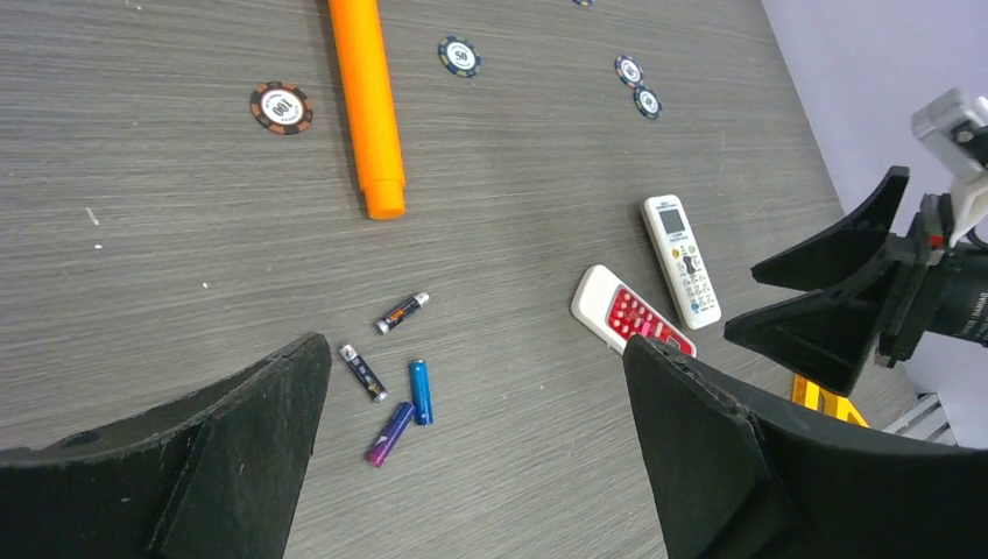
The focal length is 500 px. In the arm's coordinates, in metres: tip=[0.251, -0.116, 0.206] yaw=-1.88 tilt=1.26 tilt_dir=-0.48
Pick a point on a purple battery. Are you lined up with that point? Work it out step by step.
Purple battery: at (400, 422)
Where the gripper would land, going straight down: (335, 405)
Gap right in the picture ~ 0.040 m
Gap up in the picture ~ -0.009 m
Picture right, in the arm's axes = (cos(yaw), sin(yaw)) = (cos(-1.88), sin(-1.88)) = (-0.304, -0.953)
Picture up, in the arm's axes = (-sin(yaw), cos(yaw)) = (0.953, -0.304)
Move = gap right * picture right + gap up * picture up = 0.040 * (-0.304, -0.953) + (-0.009) * (0.953, -0.304) = (-0.021, -0.035) m
Goal = tip + move = (0.251, -0.116) + (-0.021, -0.035) = (0.230, -0.151) m
Length of the move = sqrt((-0.021)**2 + (-0.035)**2) = 0.041 m
Lined up (within 0.02 m)? 0.041 >= 0.02, so no
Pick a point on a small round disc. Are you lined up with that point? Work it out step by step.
Small round disc: at (282, 105)
Where the gripper would land, going straight down: (335, 405)
Gap right in the picture ~ -0.059 m
Gap up in the picture ~ 0.198 m
Picture right, in the arm's axes = (cos(yaw), sin(yaw)) = (cos(-1.88), sin(-1.88)) = (-0.304, -0.953)
Picture up, in the arm's axes = (-sin(yaw), cos(yaw)) = (0.953, -0.304)
Move = gap right * picture right + gap up * picture up = -0.059 * (-0.304, -0.953) + 0.198 * (0.953, -0.304) = (0.207, -0.004) m
Goal = tip + move = (0.251, -0.116) + (0.207, -0.004) = (0.458, -0.120) m
Length of the move = sqrt(0.207**2 + (-0.004)**2) = 0.207 m
Lined up (within 0.02 m)? 0.207 >= 0.02, so no
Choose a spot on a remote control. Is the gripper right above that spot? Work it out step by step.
Remote control: at (612, 311)
Where the gripper would land, going straight down: (335, 405)
Gap right in the picture ~ 0.216 m
Gap up in the picture ~ 0.086 m
Picture right, in the arm's axes = (cos(yaw), sin(yaw)) = (cos(-1.88), sin(-1.88)) = (-0.304, -0.953)
Picture up, in the arm's axes = (-sin(yaw), cos(yaw)) = (0.953, -0.304)
Move = gap right * picture right + gap up * picture up = 0.216 * (-0.304, -0.953) + 0.086 * (0.953, -0.304) = (0.016, -0.232) m
Goal = tip + move = (0.251, -0.116) + (0.016, -0.232) = (0.267, -0.348) m
Length of the move = sqrt(0.016**2 + (-0.232)**2) = 0.233 m
Lined up (within 0.02 m)? 0.233 >= 0.02, so no
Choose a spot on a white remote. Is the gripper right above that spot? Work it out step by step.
White remote: at (674, 241)
Where the gripper would land, going straight down: (335, 405)
Gap right in the picture ~ 0.293 m
Gap up in the picture ~ 0.164 m
Picture right, in the arm's axes = (cos(yaw), sin(yaw)) = (cos(-1.88), sin(-1.88)) = (-0.304, -0.953)
Picture up, in the arm's axes = (-sin(yaw), cos(yaw)) = (0.953, -0.304)
Move = gap right * picture right + gap up * picture up = 0.293 * (-0.304, -0.953) + 0.164 * (0.953, -0.304) = (0.067, -0.329) m
Goal = tip + move = (0.251, -0.116) + (0.067, -0.329) = (0.318, -0.445) m
Length of the move = sqrt(0.067**2 + (-0.329)**2) = 0.336 m
Lined up (within 0.02 m)? 0.336 >= 0.02, so no
